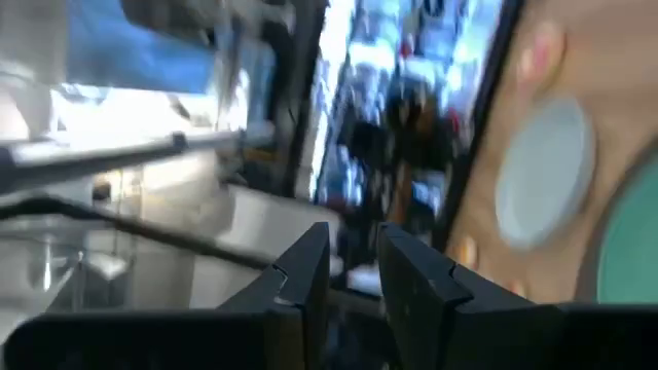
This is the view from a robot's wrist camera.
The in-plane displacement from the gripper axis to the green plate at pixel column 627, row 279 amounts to 8.7 inches to the right and 4.0 inches down.
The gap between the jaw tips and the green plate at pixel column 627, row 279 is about 10.6 inches.
